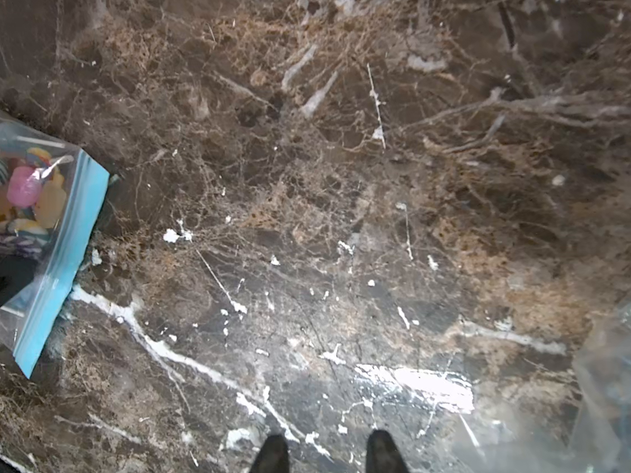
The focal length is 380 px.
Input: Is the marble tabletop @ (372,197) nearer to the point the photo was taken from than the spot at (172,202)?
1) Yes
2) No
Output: 1
